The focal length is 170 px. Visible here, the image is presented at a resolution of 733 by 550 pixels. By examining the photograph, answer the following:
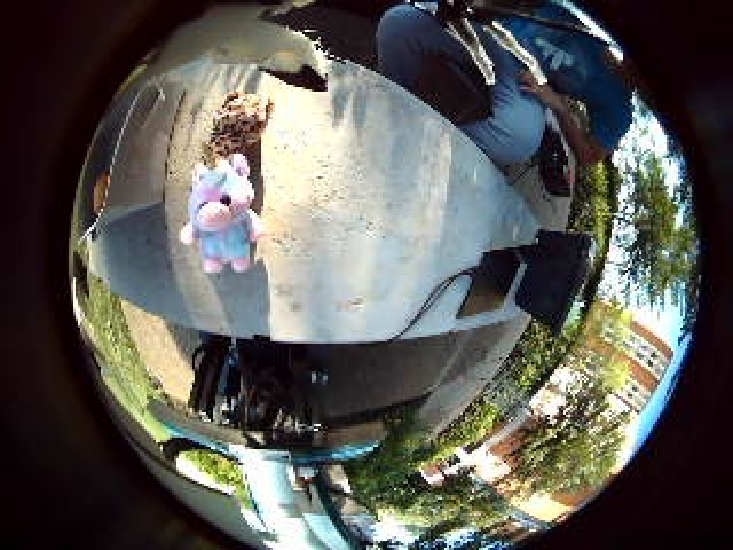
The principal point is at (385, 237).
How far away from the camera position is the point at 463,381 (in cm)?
220.6

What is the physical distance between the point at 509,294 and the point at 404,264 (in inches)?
28.03

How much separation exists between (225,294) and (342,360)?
105.3cm

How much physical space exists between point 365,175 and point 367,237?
115mm

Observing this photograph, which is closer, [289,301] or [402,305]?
[289,301]

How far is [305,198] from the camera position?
26.1 centimetres

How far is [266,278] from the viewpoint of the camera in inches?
10.68

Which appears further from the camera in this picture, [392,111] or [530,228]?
[530,228]

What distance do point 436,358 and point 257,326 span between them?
1.733 m

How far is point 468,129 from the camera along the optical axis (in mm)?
442

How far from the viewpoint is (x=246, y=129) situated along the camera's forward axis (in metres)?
0.151

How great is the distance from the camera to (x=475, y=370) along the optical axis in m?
2.238

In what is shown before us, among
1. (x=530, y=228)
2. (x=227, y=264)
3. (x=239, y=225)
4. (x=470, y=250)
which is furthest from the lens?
(x=530, y=228)

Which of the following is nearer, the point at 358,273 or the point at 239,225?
the point at 239,225

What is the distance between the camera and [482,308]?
0.593 metres

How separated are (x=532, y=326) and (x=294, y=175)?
4.577m

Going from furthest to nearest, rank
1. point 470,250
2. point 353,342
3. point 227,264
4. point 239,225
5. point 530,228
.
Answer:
point 530,228, point 470,250, point 353,342, point 227,264, point 239,225

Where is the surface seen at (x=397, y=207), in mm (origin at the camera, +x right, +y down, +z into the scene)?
(31, -92, 335)

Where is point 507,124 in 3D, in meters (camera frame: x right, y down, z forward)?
(0.343, -0.352, 0.325)

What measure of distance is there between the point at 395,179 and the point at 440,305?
38.2 centimetres

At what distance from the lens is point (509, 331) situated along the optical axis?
2.357m

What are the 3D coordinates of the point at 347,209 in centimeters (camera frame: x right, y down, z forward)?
(-6.1, -7.8, 29.6)

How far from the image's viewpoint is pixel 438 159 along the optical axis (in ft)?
1.127
